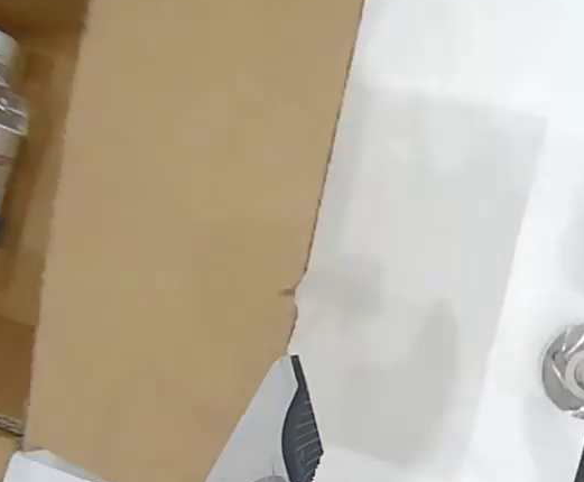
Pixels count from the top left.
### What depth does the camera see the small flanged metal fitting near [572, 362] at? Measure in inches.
The picture puts the small flanged metal fitting near [572, 362] at a depth of 10.6 inches.

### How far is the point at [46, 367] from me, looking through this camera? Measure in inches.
By my estimate, the point at [46, 367] is 9.8 inches from the camera.

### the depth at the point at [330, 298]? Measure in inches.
Measured from the camera, the point at [330, 298] is 14.3 inches away.

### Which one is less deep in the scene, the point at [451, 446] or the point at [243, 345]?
In the comparison between the point at [451, 446] and the point at [243, 345], the closer to the camera is the point at [243, 345].

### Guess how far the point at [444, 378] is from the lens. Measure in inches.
The distance between the lens and the point at [444, 378] is 12.6 inches.

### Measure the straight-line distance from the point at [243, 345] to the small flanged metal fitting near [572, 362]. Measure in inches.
The distance of the point at [243, 345] from the small flanged metal fitting near [572, 362] is about 7.3 inches.

